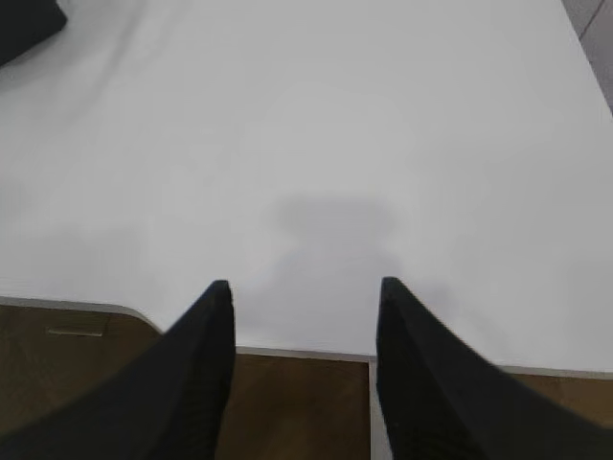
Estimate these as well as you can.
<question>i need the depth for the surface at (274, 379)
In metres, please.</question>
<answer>1.137</answer>
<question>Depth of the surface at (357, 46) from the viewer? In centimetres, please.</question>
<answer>53.0</answer>
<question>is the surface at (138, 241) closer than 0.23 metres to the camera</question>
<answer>Nope</answer>
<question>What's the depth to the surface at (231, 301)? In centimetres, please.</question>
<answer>11.7</answer>
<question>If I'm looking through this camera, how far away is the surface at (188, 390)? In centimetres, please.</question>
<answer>7.6</answer>
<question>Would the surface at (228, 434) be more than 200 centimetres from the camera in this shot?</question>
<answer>Nope</answer>
